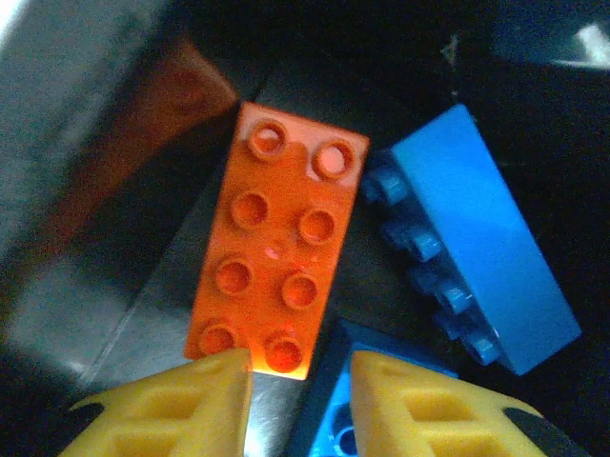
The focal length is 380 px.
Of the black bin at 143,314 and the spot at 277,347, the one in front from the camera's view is the spot at 277,347.
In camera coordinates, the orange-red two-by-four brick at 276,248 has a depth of 95 mm.
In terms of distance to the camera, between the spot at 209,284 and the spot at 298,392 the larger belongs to the spot at 298,392.
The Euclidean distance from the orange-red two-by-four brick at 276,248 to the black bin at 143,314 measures 59 mm.
